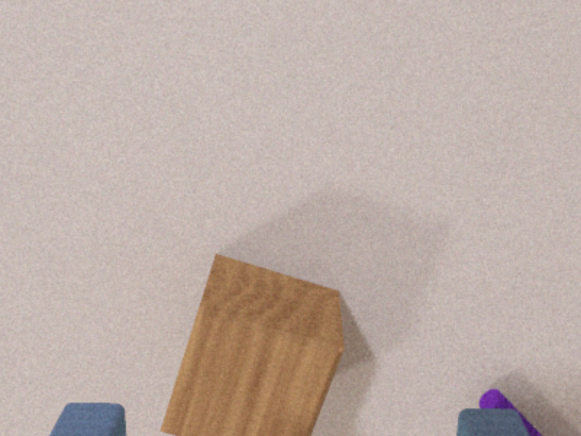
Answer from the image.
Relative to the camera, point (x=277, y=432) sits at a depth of 19.0 centimetres.
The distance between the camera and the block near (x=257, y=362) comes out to 18.4 centimetres.
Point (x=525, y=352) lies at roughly 22.3 centimetres from the camera.
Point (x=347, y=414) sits 23.1 centimetres from the camera.
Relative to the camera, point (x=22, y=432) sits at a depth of 23.5 centimetres.
